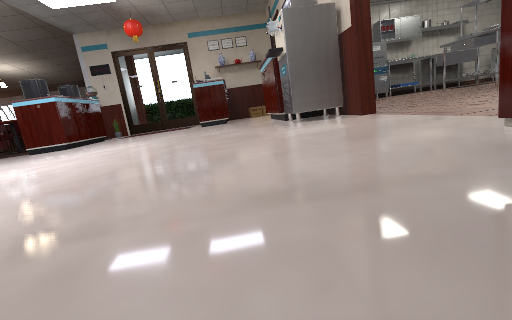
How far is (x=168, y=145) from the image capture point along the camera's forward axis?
2.422 m

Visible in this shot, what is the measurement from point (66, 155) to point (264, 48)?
5371mm

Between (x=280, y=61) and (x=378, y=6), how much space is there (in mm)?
5733

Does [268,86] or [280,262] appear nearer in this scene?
[280,262]

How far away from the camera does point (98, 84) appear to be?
22.084 feet

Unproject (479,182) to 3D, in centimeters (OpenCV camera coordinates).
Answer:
(45.4, 4.6, 53.8)

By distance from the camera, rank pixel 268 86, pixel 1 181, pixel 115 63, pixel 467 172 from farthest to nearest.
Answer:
pixel 115 63
pixel 268 86
pixel 1 181
pixel 467 172

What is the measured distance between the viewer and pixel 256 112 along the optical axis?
6737 millimetres

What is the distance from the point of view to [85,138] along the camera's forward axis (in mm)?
4887

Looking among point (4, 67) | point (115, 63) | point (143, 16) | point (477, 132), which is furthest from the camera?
point (4, 67)

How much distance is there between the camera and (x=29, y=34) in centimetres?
734.5

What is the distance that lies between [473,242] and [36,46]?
10.942 metres

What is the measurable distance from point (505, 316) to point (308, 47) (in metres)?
2.802

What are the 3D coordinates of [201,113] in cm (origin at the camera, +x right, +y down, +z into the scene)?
(-109.7, -93.6, 533.0)

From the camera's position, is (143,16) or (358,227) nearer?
(358,227)

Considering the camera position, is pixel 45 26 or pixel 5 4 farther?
pixel 45 26

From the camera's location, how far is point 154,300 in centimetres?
32.6

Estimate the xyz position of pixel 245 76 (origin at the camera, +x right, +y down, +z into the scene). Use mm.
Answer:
(-278, -2211, 7009)

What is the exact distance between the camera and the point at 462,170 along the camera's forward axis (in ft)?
2.044

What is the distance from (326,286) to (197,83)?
17.462 feet

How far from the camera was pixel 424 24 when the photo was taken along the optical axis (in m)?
6.928

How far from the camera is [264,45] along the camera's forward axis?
691.3 cm

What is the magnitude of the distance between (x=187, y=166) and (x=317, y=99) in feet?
6.501
